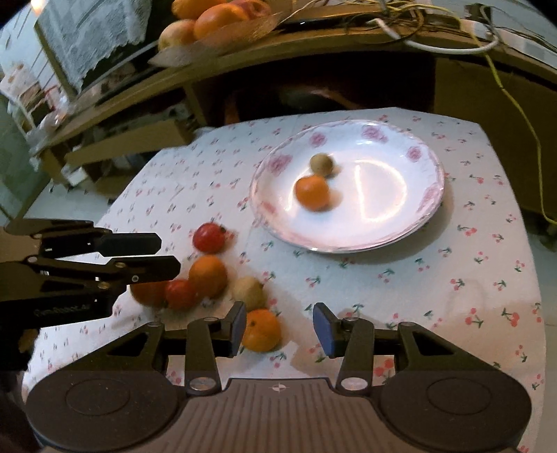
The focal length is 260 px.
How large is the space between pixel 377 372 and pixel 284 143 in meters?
0.240

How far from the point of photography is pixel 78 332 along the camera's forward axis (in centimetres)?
23.4

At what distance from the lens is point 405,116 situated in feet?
0.940

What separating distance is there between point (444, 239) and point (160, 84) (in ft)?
1.502

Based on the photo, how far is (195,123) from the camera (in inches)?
17.30

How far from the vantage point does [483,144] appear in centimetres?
23.0

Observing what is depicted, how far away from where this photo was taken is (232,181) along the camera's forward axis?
31.3 centimetres

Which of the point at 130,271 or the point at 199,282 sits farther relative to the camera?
the point at 199,282

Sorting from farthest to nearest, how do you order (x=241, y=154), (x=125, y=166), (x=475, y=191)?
(x=125, y=166)
(x=241, y=154)
(x=475, y=191)

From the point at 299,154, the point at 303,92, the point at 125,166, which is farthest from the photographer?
the point at 125,166

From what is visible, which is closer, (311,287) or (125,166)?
(311,287)

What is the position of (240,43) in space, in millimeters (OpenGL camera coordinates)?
(-59, 299, -292)

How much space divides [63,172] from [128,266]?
3.889 feet

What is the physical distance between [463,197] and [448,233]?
0.052 m

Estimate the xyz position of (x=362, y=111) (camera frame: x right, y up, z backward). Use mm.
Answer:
(117, 190, -319)

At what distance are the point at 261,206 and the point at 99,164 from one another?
36.80 inches

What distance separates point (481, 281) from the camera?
15.4cm

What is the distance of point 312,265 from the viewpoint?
210mm

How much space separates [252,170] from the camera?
0.315 metres

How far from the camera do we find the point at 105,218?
356mm

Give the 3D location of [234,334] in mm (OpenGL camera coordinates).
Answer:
(-18, -35, -96)

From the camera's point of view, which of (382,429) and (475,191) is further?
(475,191)

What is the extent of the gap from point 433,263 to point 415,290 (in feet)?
0.094
